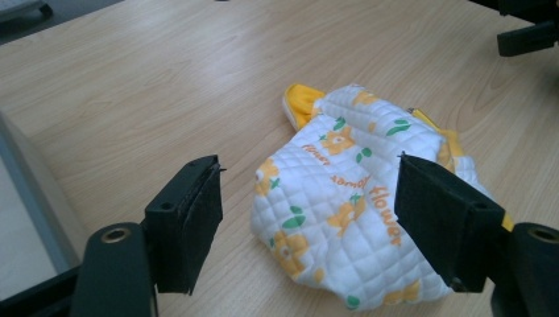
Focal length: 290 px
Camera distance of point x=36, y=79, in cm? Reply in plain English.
The estimated depth of point x=36, y=79 from the camera is 31.2 cm.
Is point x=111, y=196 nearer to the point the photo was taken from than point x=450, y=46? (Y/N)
Y.
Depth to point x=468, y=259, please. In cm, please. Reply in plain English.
The camera is separated from point x=468, y=259 by 6.9 cm.
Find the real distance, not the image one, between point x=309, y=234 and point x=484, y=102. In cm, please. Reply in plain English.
The Euclidean distance from point x=309, y=234 to point x=484, y=102 measures 26.1 cm.
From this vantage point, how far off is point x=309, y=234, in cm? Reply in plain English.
Judging by eye, point x=309, y=234 is 16.4 cm from the camera.
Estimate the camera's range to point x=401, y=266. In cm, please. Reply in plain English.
The z-distance from the camera to point x=401, y=266 is 14.3 cm.
